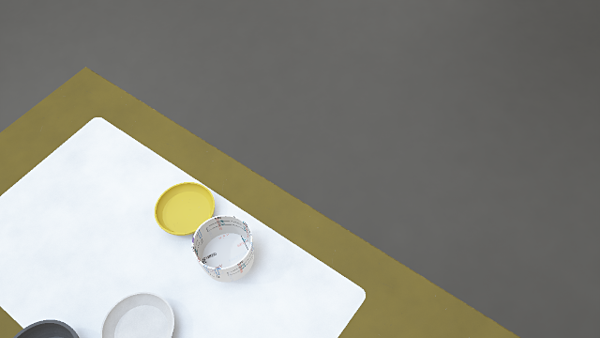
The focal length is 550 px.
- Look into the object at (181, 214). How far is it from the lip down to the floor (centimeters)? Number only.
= 1.0
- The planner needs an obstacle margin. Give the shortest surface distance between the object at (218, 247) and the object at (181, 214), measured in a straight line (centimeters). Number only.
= 1.4
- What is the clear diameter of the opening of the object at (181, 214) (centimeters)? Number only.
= 6.4
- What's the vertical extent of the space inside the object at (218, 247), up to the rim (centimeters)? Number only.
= 3.3
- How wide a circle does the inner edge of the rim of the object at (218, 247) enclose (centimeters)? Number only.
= 5.8
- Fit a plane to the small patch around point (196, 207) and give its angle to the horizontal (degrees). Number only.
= 0
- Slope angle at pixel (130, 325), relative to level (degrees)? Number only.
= 0
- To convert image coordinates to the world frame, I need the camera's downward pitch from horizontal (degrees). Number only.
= 55
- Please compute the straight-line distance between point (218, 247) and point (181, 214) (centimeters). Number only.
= 6.4
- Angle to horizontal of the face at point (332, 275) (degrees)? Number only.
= 1
